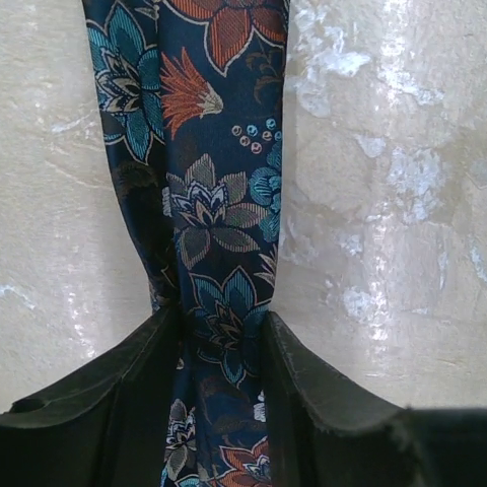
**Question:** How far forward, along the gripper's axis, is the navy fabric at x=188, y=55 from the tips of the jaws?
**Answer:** Around 32 millimetres to go.

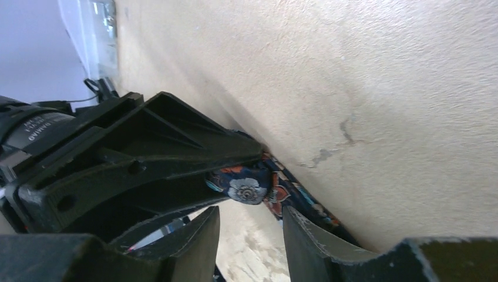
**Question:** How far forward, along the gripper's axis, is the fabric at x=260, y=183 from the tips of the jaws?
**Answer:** Around 25 millimetres to go.

